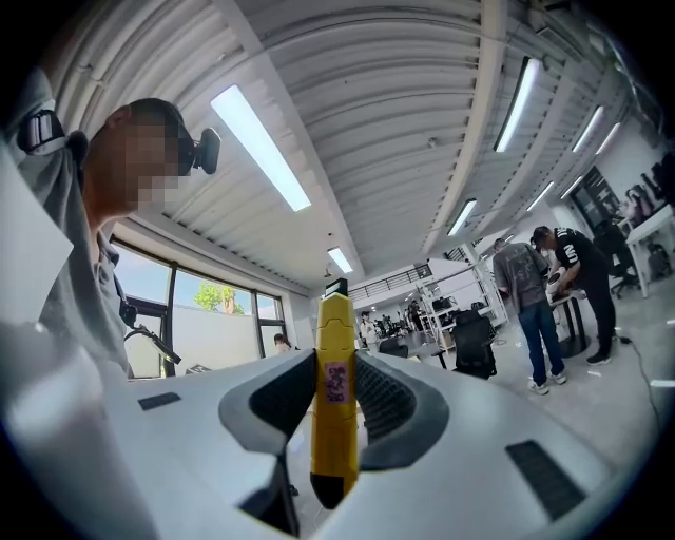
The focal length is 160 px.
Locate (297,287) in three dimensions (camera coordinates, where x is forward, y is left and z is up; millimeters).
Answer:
(4510, 1070, -423)

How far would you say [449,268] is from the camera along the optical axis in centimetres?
468.2

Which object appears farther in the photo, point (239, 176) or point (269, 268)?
point (269, 268)

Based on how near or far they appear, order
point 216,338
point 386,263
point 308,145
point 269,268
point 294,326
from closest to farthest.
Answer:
point 308,145 < point 216,338 < point 269,268 < point 294,326 < point 386,263

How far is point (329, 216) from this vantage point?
236.3cm

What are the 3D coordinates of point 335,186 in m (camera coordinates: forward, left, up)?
(1.882, -0.011, 1.107)

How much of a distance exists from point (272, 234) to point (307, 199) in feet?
3.693

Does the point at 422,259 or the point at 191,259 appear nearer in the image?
the point at 191,259

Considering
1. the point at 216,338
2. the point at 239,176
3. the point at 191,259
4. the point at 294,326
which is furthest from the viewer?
the point at 294,326

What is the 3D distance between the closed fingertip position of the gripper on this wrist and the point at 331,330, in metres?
0.013

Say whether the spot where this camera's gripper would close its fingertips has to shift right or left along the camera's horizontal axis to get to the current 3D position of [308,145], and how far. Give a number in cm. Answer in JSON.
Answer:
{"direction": "left", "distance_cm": 22.2}

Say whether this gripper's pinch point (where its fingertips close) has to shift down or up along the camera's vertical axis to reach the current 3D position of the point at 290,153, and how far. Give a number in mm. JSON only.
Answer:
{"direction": "up", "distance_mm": 1245}

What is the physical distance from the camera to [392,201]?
239.0cm

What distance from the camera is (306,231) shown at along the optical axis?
8.365 ft

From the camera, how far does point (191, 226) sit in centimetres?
167.9

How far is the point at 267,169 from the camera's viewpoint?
3.603ft

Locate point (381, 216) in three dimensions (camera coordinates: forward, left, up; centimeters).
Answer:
(268.2, -82.3, 99.8)

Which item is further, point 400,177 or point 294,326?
point 294,326

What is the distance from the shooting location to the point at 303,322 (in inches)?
148.45

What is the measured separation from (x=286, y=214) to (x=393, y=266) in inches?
136.80

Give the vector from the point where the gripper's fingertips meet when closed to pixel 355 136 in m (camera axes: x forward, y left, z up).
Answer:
(1.222, -0.221, 1.448)

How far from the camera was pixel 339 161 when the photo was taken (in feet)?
5.171

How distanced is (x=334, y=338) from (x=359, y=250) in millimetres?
3627

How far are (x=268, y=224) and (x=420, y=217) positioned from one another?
9.376 feet

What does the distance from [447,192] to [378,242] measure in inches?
68.38

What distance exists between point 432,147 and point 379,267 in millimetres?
3327

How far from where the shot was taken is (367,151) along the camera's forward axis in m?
1.511
